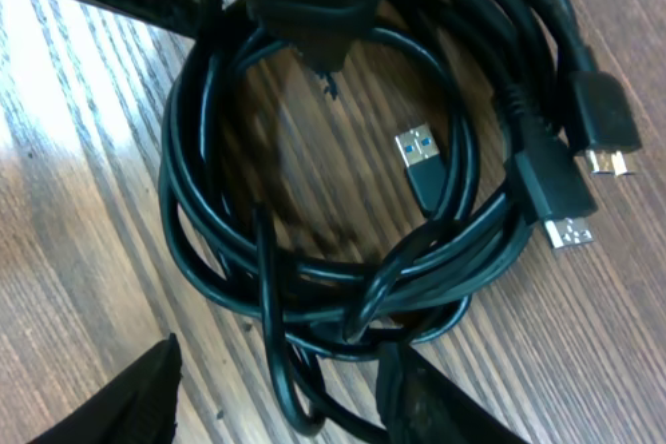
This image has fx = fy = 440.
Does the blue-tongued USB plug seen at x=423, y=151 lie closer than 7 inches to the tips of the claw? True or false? true
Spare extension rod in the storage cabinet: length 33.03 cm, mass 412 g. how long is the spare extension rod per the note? 33.03 cm
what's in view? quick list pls black cables, plugs, gripper fingers, wood-grain surface
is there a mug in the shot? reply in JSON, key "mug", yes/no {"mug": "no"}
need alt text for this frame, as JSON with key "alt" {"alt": "Coiled black cables with metal-tipped plugs on a wood-grain surface, with dark gripper fingers at the bottom edge"}
